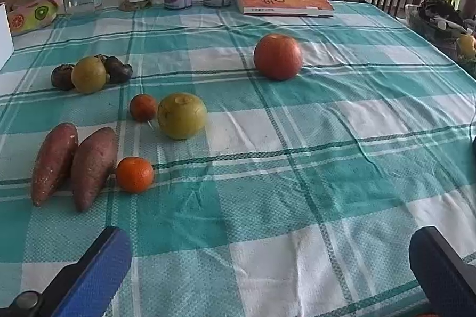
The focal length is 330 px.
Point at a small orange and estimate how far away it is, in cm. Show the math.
Location: (135, 172)
Endpoints: (134, 156), (134, 193)
Apparent size = 193 - 156 = 37 px
Physical size ≈ 3.1 cm
Depth = focal length * physical size / apparent size = 330 * 3.1 / 37 = 27.6 cm
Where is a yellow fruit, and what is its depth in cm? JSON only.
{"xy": [90, 76], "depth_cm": 35.8}
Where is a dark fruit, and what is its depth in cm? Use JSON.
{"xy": [61, 76], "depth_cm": 37.1}
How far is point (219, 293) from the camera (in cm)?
21.1
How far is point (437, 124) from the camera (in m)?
0.40
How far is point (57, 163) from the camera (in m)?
0.25
